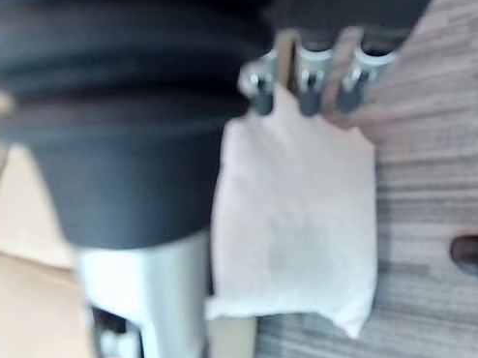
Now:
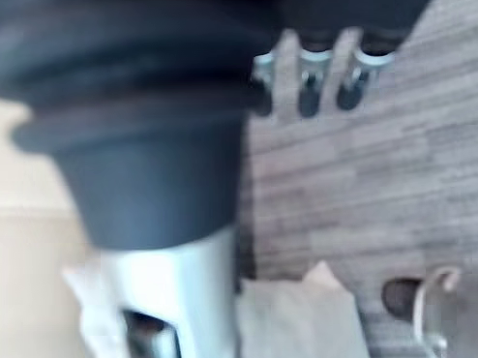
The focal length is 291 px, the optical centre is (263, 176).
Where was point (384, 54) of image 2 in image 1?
on the gripper
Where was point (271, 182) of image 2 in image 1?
hidden
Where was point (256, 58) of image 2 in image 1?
on the gripper
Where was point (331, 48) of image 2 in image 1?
on the gripper
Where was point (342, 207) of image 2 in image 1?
hidden
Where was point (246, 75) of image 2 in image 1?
on the gripper
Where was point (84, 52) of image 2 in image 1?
on the gripper
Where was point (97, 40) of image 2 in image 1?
on the gripper
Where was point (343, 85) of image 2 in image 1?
on the gripper
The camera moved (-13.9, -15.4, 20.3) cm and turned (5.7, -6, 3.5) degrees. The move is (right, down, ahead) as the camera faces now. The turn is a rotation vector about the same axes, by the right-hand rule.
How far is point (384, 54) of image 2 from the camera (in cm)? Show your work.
Match in image 1: it moves with the camera, so can't triangulate
Depth by eye ≈ 10.4 cm
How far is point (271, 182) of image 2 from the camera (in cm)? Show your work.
Match in image 1: hidden, so can't triangulate
Depth by eye ≈ 60.9 cm
